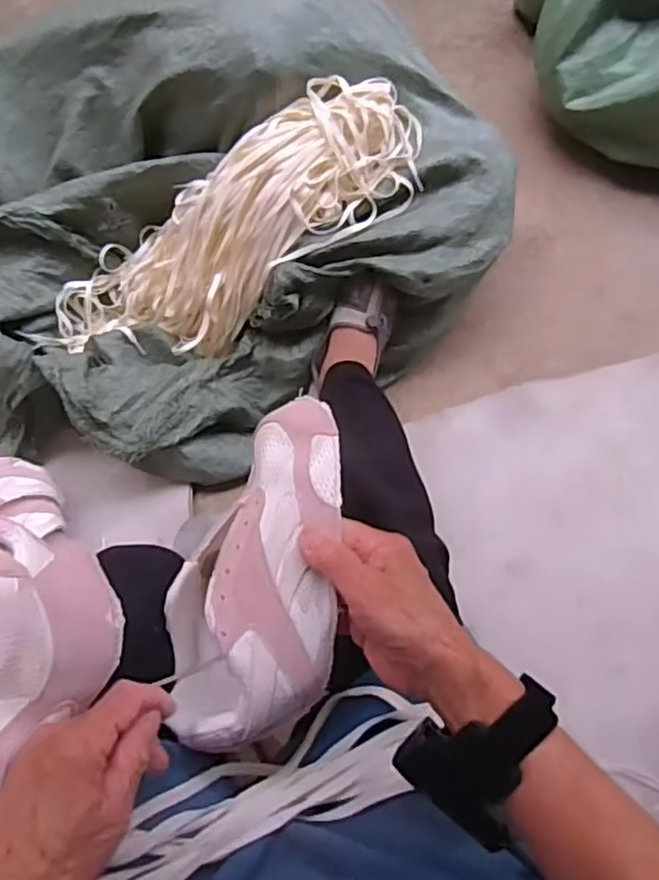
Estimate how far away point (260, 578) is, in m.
0.420
